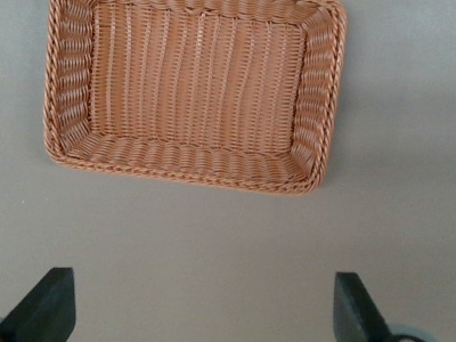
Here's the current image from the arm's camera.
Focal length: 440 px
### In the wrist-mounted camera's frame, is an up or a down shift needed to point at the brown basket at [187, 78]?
up

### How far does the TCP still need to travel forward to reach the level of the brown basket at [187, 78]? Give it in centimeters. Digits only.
42.1

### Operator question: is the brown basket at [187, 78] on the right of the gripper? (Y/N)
N.

